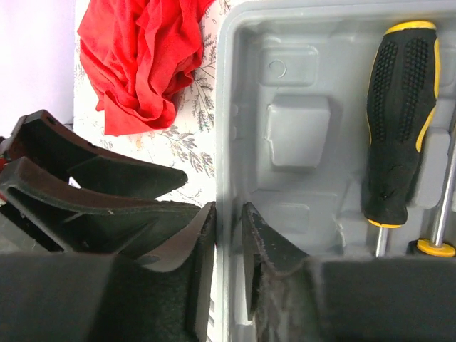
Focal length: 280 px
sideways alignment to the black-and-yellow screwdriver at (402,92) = Right: 72 millimetres.
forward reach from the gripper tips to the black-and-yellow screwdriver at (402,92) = 18 millimetres.
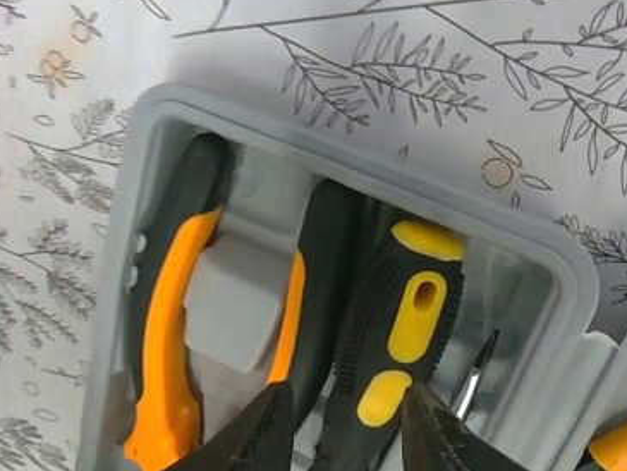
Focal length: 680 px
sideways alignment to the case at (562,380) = Right: 49 millimetres.
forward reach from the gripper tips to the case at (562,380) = 6 millimetres.
